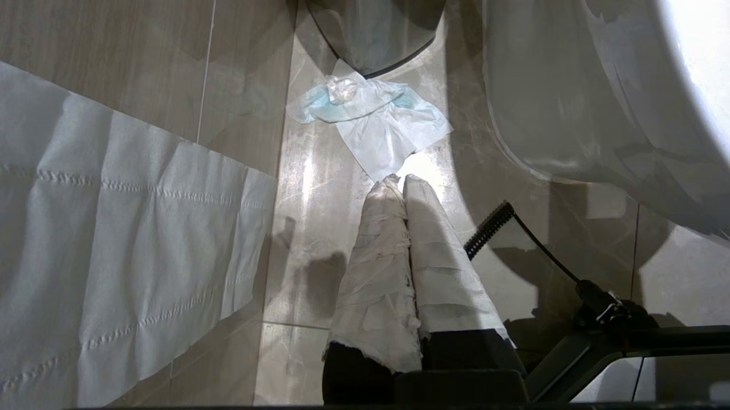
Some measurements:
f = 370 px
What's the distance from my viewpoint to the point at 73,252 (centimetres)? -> 11.3 cm.
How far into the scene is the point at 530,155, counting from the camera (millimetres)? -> Close to 610 mm.
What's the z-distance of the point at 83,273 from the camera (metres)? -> About 0.118 m from the camera.
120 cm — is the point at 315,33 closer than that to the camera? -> Yep.
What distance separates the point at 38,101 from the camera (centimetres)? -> About 9.7 cm.
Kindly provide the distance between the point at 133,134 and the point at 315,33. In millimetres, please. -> It comes to 592 mm.
